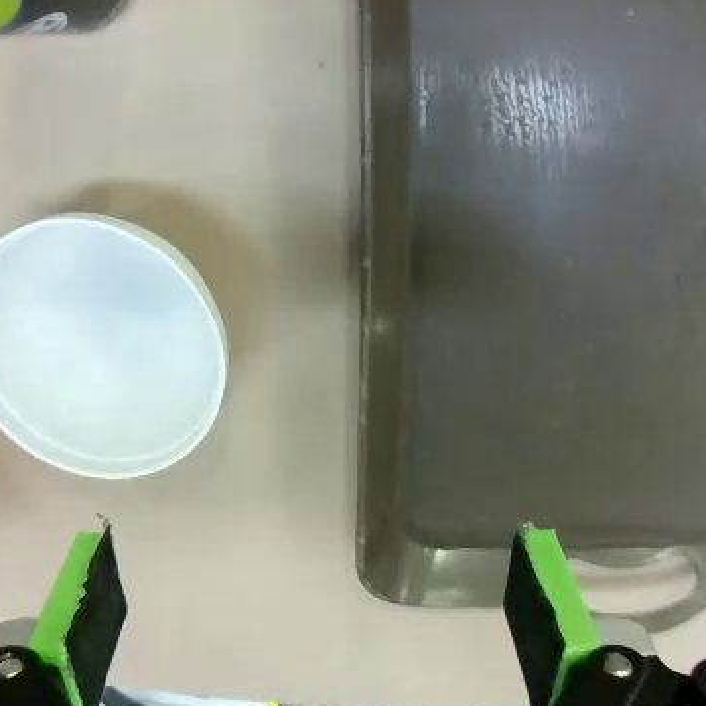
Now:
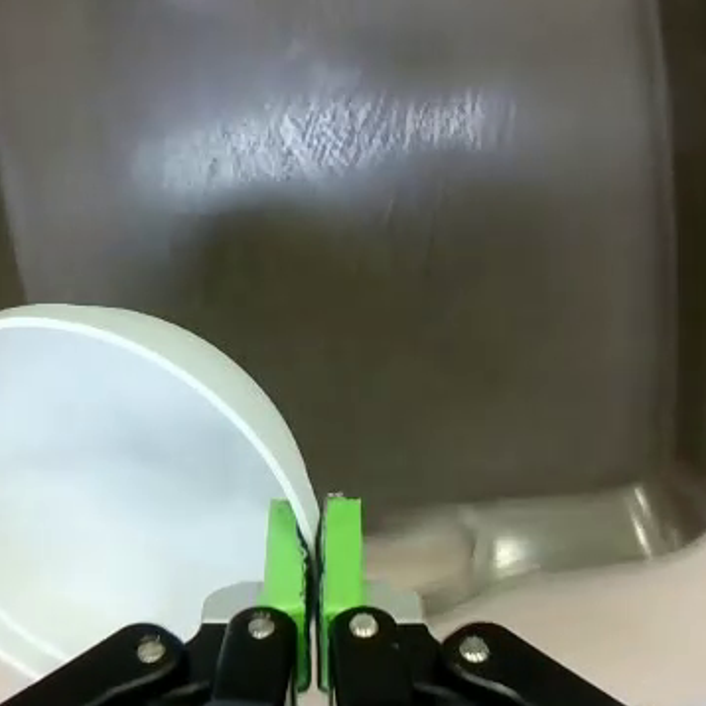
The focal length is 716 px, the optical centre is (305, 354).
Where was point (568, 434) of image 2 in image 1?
out of view
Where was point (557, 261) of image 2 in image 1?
out of view
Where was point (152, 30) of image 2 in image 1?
[592, 152]
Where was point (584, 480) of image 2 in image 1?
out of view
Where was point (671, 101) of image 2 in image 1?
out of view
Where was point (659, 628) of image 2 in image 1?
out of view
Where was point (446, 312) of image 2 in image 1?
out of view
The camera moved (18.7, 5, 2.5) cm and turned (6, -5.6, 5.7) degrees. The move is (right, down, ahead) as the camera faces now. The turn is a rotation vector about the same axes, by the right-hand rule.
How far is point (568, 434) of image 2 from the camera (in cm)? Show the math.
In image 1: out of view, so can't triangulate
Depth ≈ 26.4 cm
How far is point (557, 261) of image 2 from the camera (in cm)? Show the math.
In image 1: out of view, so can't triangulate
Depth ≈ 24.2 cm
